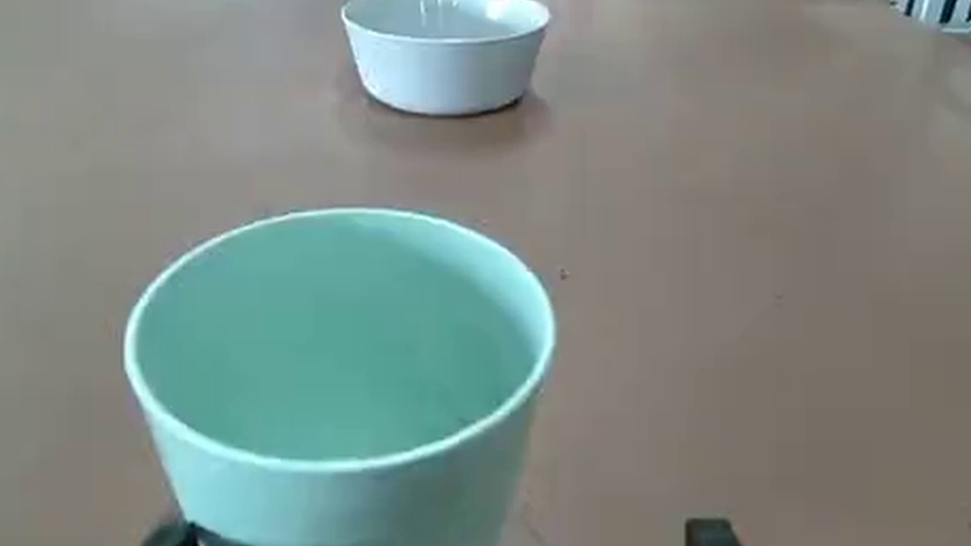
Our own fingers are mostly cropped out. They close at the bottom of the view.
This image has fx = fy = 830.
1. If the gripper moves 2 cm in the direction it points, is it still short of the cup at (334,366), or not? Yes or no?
Yes.
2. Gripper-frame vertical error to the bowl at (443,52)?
Shift 12.0 cm up.
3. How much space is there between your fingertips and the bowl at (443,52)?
About 30.8 cm straight-line.
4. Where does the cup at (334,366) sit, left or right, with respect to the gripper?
Left, as far as I can tell.
